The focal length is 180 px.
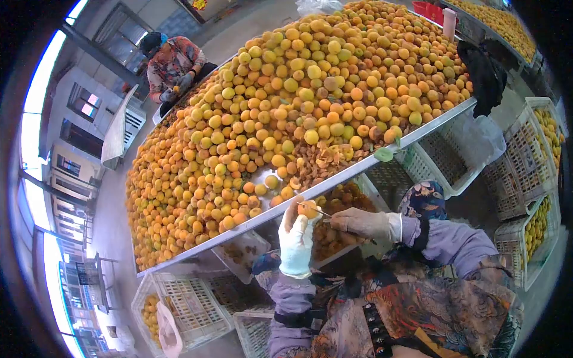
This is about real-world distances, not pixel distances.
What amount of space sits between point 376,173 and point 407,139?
1.527ft

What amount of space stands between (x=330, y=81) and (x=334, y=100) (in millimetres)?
63

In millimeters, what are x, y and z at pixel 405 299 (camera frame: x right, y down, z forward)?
(207, 212, 219)

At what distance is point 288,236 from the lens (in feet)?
1.14

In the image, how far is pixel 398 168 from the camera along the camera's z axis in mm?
810

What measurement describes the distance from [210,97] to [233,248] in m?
0.81

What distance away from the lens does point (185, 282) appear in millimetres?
638

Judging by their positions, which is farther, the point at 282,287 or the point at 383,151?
the point at 383,151

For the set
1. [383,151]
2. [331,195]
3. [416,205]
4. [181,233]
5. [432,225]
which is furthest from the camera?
[331,195]

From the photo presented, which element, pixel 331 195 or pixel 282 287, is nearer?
pixel 282 287

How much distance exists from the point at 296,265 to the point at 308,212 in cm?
11.1

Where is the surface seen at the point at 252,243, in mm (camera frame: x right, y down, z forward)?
(-189, 352, 955)

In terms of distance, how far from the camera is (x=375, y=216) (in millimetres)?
312

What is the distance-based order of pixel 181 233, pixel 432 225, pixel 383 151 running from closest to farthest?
1. pixel 432 225
2. pixel 383 151
3. pixel 181 233

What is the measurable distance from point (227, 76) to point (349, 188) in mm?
670

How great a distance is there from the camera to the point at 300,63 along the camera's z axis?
0.50 metres

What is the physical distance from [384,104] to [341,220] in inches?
14.42

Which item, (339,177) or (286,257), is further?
(339,177)

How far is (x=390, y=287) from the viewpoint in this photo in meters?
0.27

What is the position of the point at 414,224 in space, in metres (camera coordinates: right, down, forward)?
(0.245, 0.087, 0.284)

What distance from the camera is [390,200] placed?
0.78 meters

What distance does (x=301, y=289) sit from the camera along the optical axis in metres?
0.32

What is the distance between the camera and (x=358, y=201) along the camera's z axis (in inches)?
27.75
